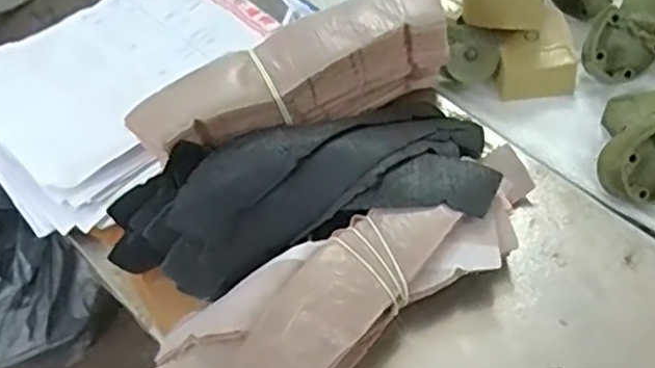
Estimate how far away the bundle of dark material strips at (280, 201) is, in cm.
36.9
